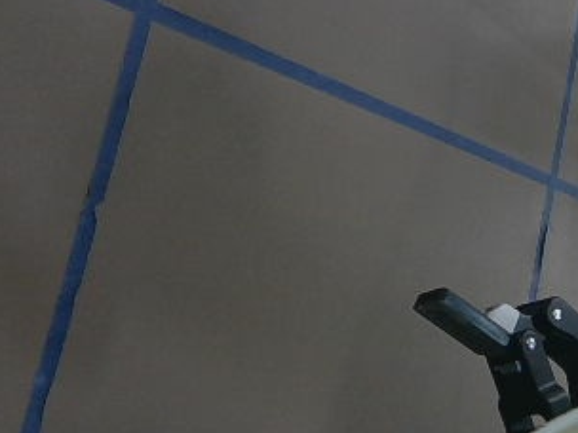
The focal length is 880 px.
[INFO] closest between pixel (269, 124) and pixel (535, 2): Pixel (269, 124).
[INFO] more distant: pixel (413, 321) or pixel (284, 232): Pixel (413, 321).
[INFO] pixel (61, 162) vs pixel (291, 289) farther: Pixel (291, 289).
[INFO] pixel (173, 226) camera distance: 47 cm.
[INFO] spatial distance pixel (269, 124) to pixel (173, 226): 8 cm.
[INFO] est. distance pixel (413, 321) to pixel (535, 2): 27 cm.
